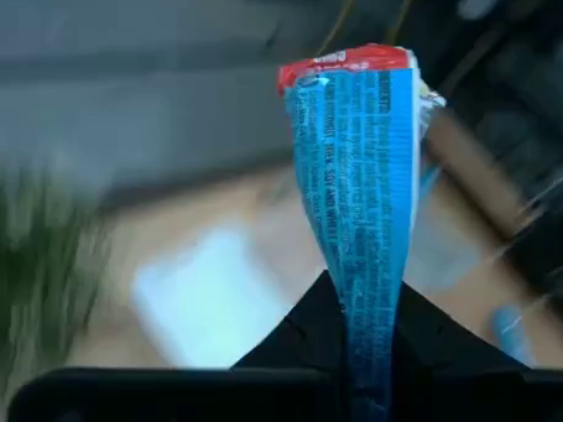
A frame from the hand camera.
1. Assess if the blue-wrapped granola bar seen at column 356, row 175 is at a larger distance from the camera than the point at column 530, row 286.
A: Yes
B: No
B
2. Which has the larger depth value, the point at column 458, row 178 or the wrapper seen at column 364, row 280?
A: the wrapper seen at column 364, row 280
B: the point at column 458, row 178
B
3. Estimate, in the real 3D scene, the distance from the blue-wrapped granola bar seen at column 356, row 175 to the point at column 12, row 21.
A: 228 centimetres
B: 108 centimetres
A
4. What's the range from the camera to the point at column 140, row 358?
A: 22 centimetres
B: 40 centimetres
B
5. Looking at this photo, is the point at column 552, row 134 or the point at column 394, row 121 farther from where the picture was taken?
A: the point at column 394, row 121
B: the point at column 552, row 134
B
